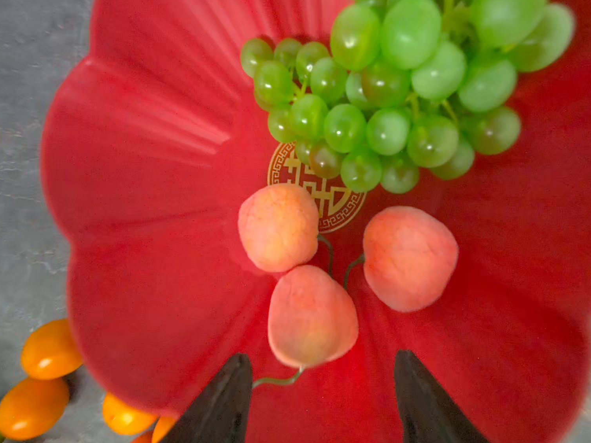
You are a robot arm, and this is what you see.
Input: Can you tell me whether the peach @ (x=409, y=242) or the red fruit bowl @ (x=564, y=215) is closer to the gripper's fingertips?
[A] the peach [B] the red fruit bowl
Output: [A]
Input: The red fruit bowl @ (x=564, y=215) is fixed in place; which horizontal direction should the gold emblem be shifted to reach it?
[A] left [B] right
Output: [B]
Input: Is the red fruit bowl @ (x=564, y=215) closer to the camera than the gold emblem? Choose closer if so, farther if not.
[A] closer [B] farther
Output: [A]
